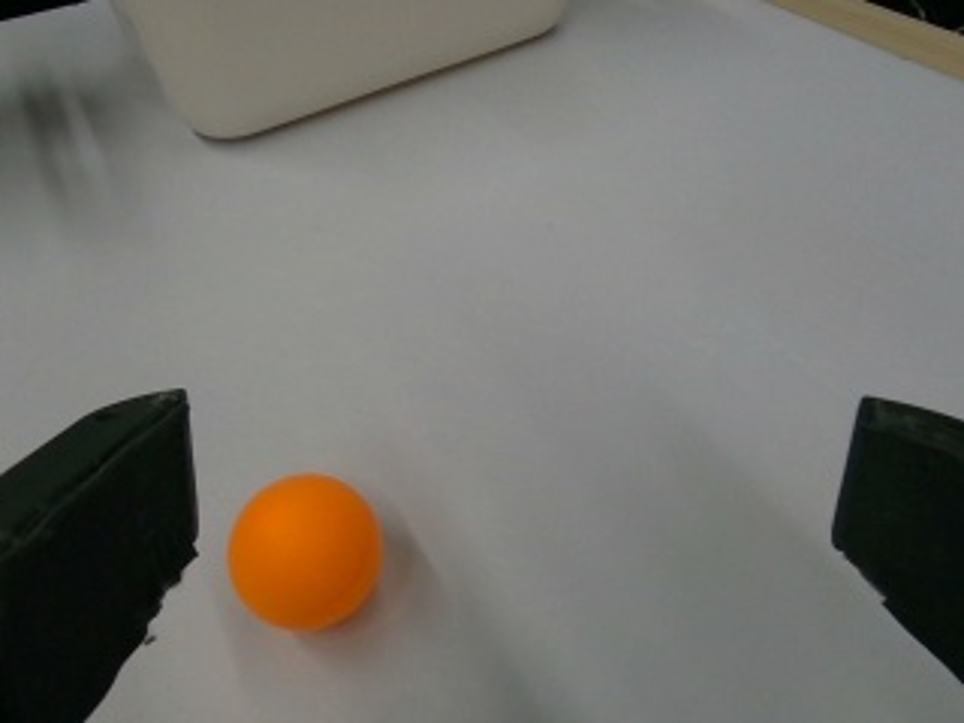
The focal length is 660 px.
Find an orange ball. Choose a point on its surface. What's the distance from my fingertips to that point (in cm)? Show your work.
Where the fingertips would meet: at (499, 399), depth ~ 11.2 cm
Orange ball: at (305, 546), depth ~ 16.1 cm
Forward = object depth - fingertip depth = 16.1 - 11.2 = 4.9 cm
Right of the fingertips ~ -4.4 cm
Down from the fingertips ~ 3.9 cm
Straight-line distance = sqrt(forward**2 + right**2 + down**2) = sqrt(4.9**2 + (-4.4)**2 + 3.9**2) = 7.7 cm
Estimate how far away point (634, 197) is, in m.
0.288
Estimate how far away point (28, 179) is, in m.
0.343
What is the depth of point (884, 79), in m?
0.330
